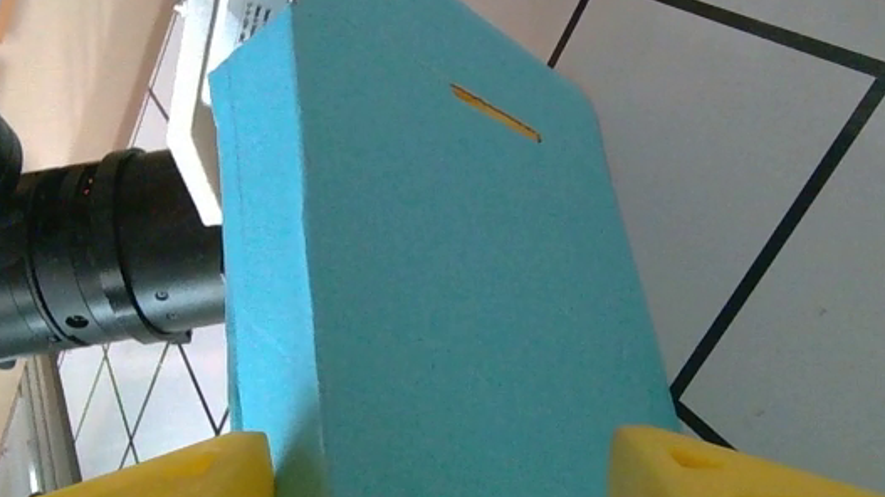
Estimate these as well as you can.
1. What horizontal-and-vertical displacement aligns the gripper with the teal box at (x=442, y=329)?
0.1 cm right, then 0.3 cm up
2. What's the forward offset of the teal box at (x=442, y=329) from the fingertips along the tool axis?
2.8 cm
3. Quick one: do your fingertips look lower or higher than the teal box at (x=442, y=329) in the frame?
lower
